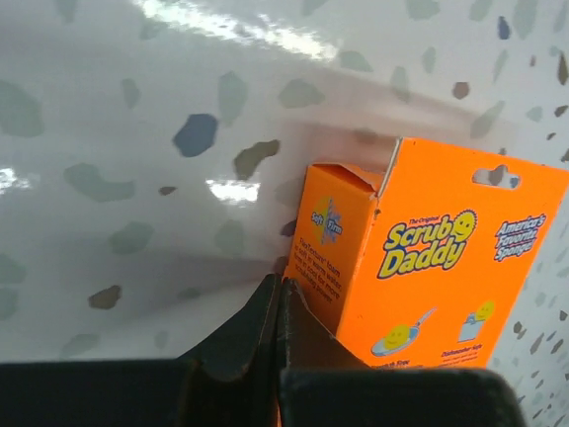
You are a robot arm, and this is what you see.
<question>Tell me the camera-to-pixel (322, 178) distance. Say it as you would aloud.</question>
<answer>one hundred thirty-six millimetres</answer>
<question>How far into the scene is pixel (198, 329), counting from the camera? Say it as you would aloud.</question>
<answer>one hundred fifty-four millimetres</answer>
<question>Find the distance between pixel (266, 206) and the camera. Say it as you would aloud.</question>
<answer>one hundred forty-seven millimetres</answer>
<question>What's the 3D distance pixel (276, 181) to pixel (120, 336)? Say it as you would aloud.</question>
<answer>eighty millimetres</answer>
